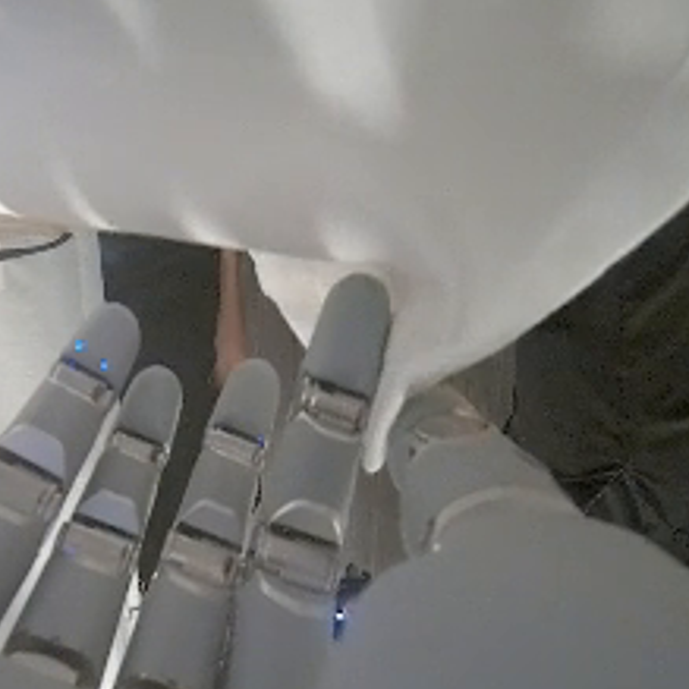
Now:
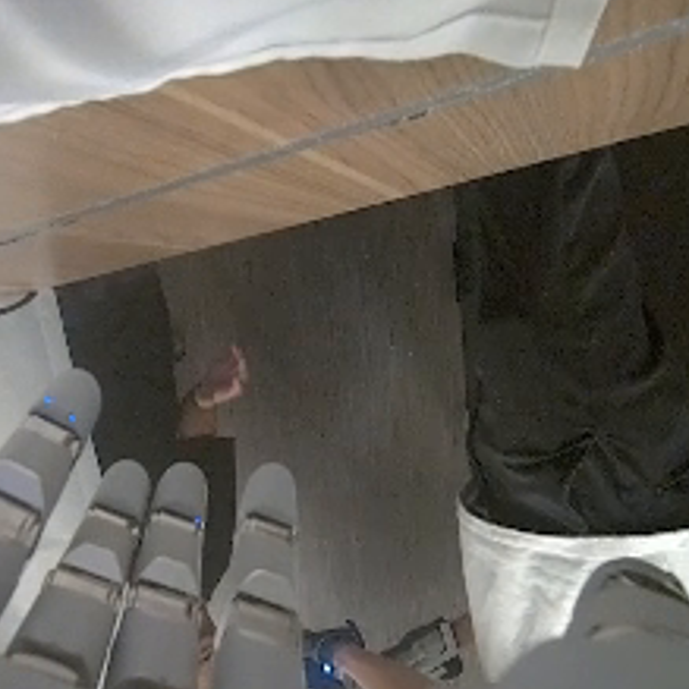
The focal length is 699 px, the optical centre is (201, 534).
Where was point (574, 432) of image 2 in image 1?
[601, 461]
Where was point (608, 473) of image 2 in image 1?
[629, 509]
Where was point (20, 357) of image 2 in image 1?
[52, 291]
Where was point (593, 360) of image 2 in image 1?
[633, 389]
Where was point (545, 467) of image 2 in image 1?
[567, 489]
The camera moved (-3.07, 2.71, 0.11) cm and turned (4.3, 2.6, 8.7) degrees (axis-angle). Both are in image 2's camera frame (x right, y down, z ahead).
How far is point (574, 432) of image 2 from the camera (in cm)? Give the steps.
Same point in image 1: (601, 461)
Lens distortion: small, but non-square pixels can throw off triangulation
Estimated depth ≈ 80.5 cm
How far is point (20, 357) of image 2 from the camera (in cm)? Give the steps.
Same point in image 1: (52, 291)
Lens distortion: small, but non-square pixels can throw off triangulation
Estimated depth ≈ 83.6 cm
